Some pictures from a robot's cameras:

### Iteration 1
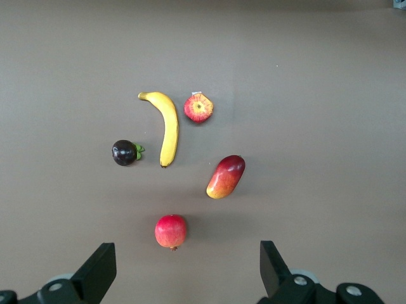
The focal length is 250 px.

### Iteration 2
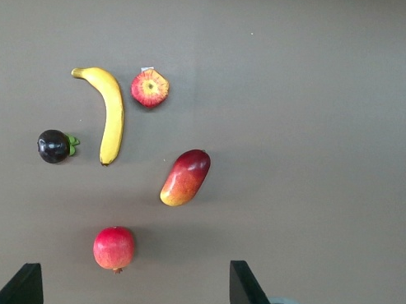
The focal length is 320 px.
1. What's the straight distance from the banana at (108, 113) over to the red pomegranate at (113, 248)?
25 cm.
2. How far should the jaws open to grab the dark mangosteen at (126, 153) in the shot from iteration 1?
7 cm.
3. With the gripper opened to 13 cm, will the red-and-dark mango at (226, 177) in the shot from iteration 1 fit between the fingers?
Yes.
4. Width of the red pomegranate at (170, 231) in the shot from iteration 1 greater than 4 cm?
Yes.
